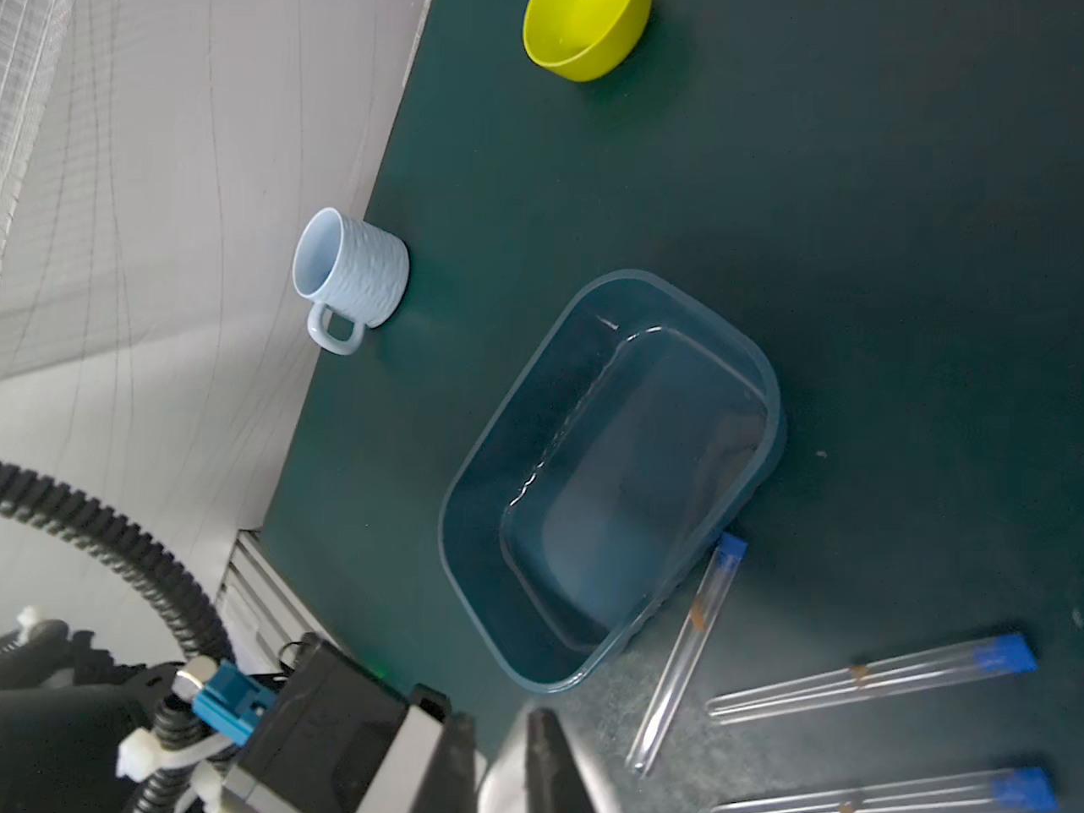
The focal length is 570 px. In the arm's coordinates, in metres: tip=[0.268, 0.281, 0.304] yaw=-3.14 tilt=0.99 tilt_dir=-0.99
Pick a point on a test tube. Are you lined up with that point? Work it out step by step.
Test tube: at (729, 550)
Spot straight below the gripper: (518, 753)
Gap right in the picture ≈ -0.051 m (as if seen from straight overhead; perspective puts the point's pixel right of the landing spot)
Gap up in the picture ≈ 0.061 m
Picture right, in the arm's axes = (cos(yaw), sin(yaw)) = (cos(-3.14), sin(-3.14)) = (-1.000, -0.002)
Picture up, in the arm's axes = (-sin(yaw), cos(yaw)) = (0.002, -1.000)
Move = gap right × picture right + gap up × picture up = -0.051 × (-1.000, -0.002) + 0.061 × (0.002, -1.000) = (0.051, -0.061) m
Goal = tip + move = (0.268, 0.281) + (0.051, -0.061) = (0.319, 0.220) m
Length of the move = √(0.051² + (-0.061)²) = 0.080 m
Lined up (within 0.02 m)? 0.080 ≥ 0.02, so no
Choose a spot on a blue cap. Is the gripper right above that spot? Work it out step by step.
Blue cap: at (1005, 656)
Spot straight below the gripper: (518, 753)
Gap right in the picture ≈ 0.068 m
Gap up in the picture ≈ 0.008 m
Picture right, in the arm's axes = (cos(yaw), sin(yaw)) = (cos(-3.14), sin(-3.14)) = (-1.000, -0.002)
Picture up, in the arm's axes = (-sin(yaw), cos(yaw)) = (0.002, -1.000)
Move = gap right × picture right + gap up × picture up = 0.068 × (-1.000, -0.002) + 0.008 × (0.002, -1.000) = (-0.068, -0.008) m
Goal = tip + move = (0.268, 0.281) + (-0.068, -0.008) = (0.200, 0.273) m
Length of the move = √((-0.068)² + (-0.008)²) = 0.068 m
Lined up (within 0.02 m)? 0.068 ≥ 0.02, so no
